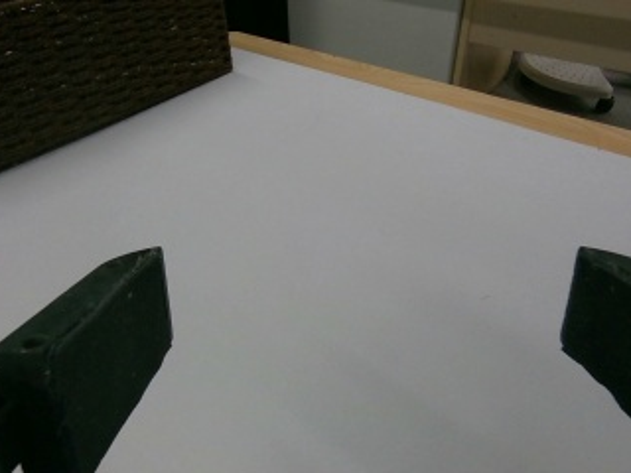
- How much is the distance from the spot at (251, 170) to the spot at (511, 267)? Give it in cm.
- 22.4 cm
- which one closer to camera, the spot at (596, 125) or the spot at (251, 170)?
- The spot at (251, 170)
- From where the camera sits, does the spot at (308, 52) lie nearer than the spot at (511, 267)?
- No
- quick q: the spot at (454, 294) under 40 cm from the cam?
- Yes
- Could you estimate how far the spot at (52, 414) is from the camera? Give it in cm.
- 6.2 cm
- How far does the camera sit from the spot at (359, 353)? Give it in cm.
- 23.8 cm
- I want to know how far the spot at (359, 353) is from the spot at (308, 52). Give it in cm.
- 51.3 cm
